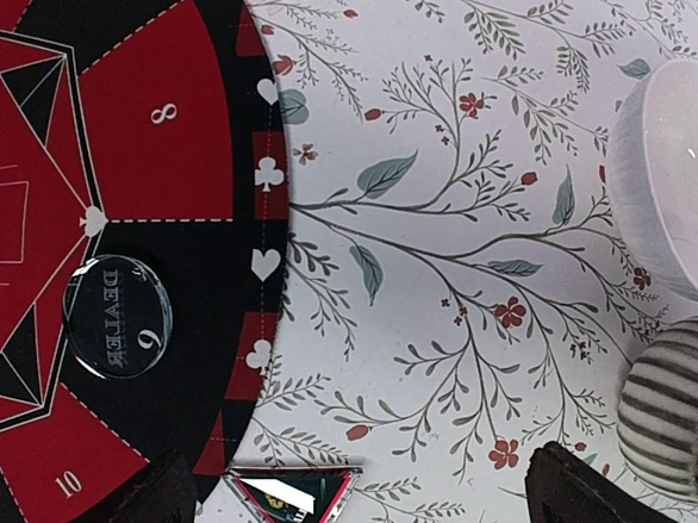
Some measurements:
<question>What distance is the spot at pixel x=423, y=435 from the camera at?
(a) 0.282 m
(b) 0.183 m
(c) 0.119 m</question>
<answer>b</answer>
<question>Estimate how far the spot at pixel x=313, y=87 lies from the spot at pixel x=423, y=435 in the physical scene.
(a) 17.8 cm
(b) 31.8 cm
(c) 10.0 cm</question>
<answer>a</answer>
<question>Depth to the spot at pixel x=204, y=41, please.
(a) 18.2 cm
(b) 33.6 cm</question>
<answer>a</answer>
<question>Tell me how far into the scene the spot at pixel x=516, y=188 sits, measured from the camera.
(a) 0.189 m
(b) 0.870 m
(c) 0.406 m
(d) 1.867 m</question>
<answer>a</answer>
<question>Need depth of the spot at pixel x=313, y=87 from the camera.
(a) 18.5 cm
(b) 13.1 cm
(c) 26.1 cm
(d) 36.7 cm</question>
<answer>a</answer>
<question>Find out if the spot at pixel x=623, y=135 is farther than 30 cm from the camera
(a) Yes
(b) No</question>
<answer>b</answer>
